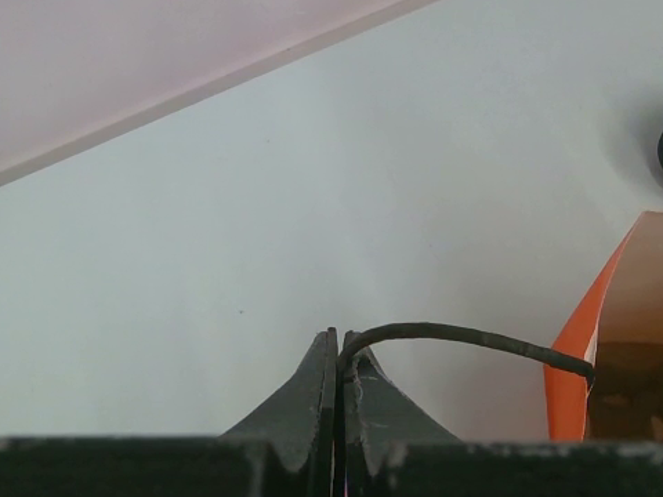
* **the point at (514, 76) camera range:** 20.1 inches
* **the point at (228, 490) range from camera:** 1.2 inches
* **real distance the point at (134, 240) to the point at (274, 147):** 6.3 inches
